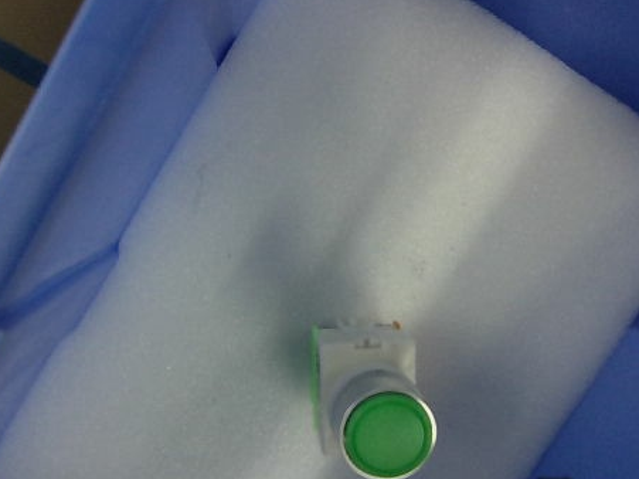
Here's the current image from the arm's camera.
Find the button. Give the pixel, then the depth in mm.
Answer: (373, 414), 201 millimetres
What distance is the spot at (390, 159) from the camera at? Report lengths in mm.
Answer: 259 millimetres
